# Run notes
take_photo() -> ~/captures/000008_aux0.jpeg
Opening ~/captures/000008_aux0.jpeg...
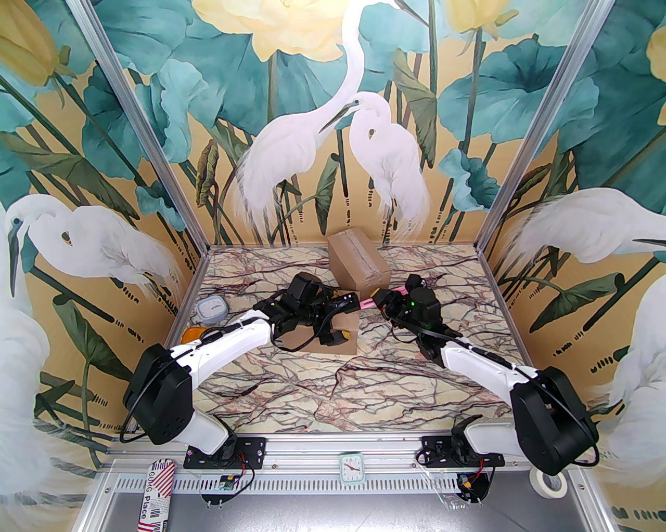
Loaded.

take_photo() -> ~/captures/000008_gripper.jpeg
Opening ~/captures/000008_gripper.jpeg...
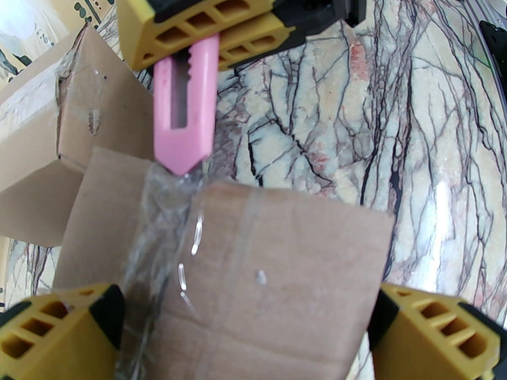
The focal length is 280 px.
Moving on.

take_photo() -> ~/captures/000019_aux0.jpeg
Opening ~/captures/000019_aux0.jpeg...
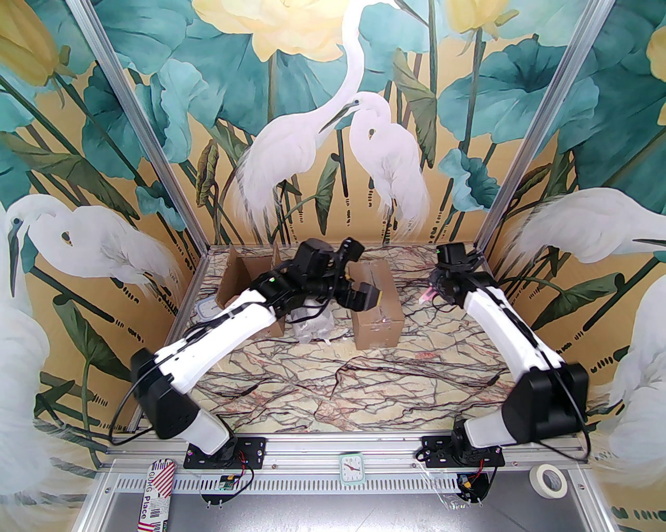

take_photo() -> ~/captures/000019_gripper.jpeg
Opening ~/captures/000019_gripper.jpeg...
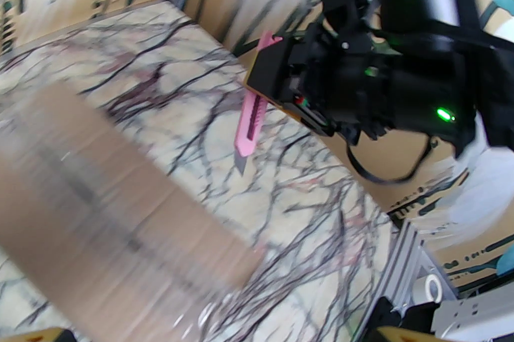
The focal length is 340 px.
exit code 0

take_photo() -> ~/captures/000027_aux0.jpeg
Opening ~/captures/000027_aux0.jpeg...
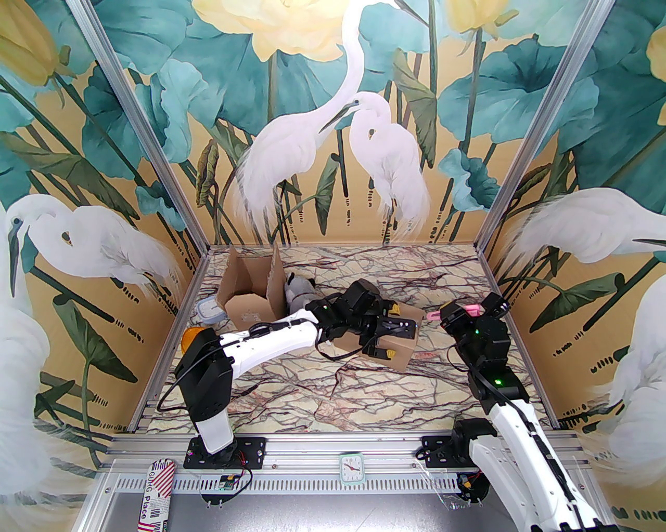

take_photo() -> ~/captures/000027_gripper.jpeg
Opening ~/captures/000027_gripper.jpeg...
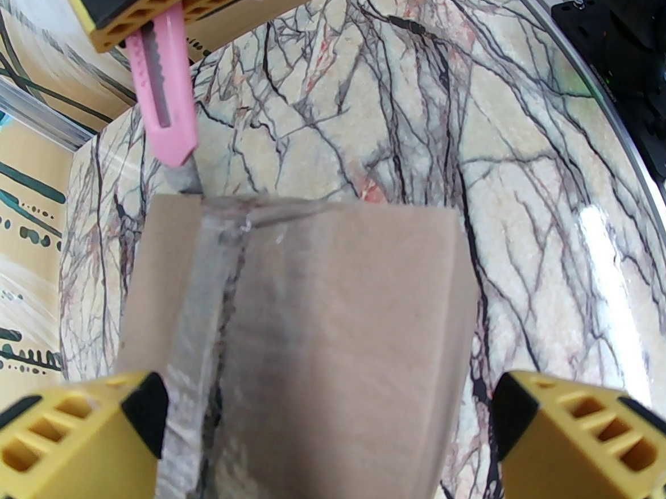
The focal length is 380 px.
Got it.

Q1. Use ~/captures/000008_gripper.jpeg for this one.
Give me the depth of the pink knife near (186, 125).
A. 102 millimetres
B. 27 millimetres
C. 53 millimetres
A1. A. 102 millimetres

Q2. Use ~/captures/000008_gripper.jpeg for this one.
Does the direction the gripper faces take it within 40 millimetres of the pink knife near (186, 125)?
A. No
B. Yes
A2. A. No

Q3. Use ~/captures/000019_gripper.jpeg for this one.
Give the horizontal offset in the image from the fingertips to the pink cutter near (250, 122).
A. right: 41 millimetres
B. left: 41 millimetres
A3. A. right: 41 millimetres

